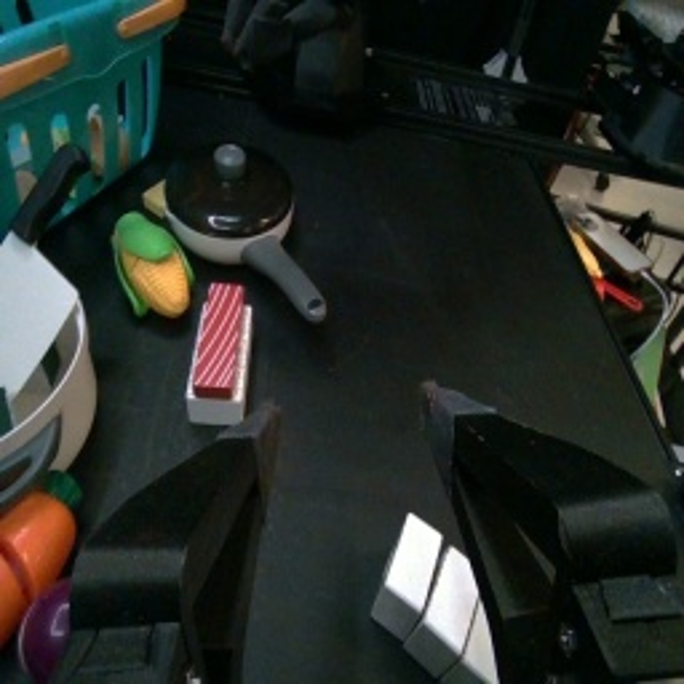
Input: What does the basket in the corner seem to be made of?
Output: The basket seems to be made of plastic.
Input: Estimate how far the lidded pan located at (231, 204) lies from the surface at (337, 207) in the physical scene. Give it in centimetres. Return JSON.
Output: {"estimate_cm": 12.0}
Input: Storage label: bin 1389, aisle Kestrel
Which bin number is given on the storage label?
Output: The storage label gives bin 1389.
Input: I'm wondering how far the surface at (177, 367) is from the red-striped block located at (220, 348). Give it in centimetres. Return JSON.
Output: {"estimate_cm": 4.5}
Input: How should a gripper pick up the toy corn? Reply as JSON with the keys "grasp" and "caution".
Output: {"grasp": "close the fingers across the narrow width of the cob", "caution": "use gentle force because the rounded shape may roll or slip"}
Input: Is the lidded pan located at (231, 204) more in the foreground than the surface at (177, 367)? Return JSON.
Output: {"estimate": false}
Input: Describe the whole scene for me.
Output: A black tabletop holds toy kitchen items, including play vegetables, cookware and a few blocks, with a teal basket in the corner. Two dark gripper fingers reach in from the bottom of the view. Beyond the table's right edge there is some clutter lower down.
